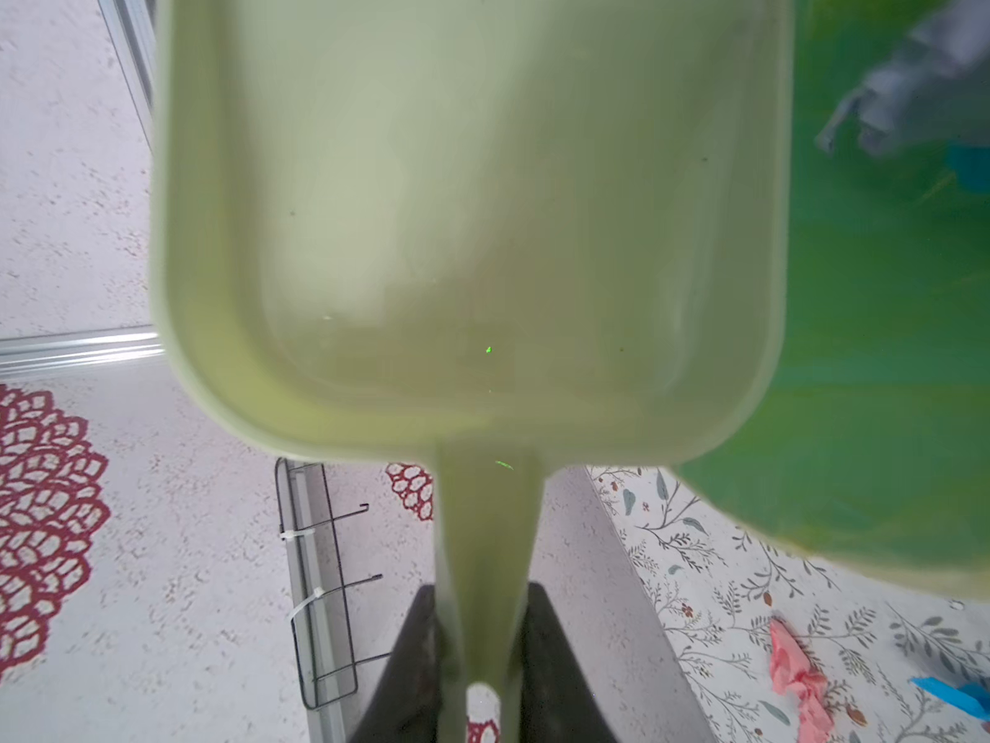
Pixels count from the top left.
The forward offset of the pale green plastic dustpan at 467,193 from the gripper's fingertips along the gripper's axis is 3 cm.
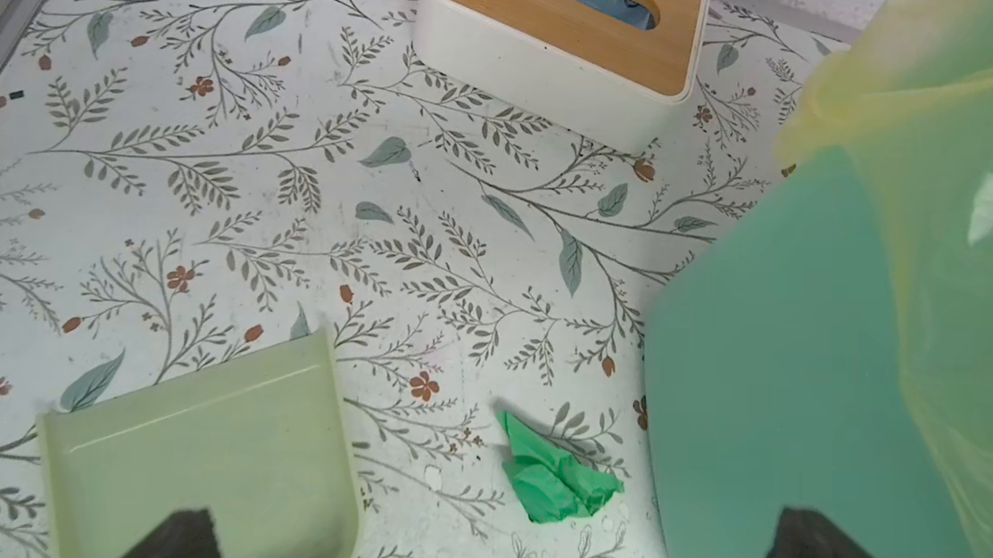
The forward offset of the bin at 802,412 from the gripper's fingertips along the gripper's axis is 9 cm.
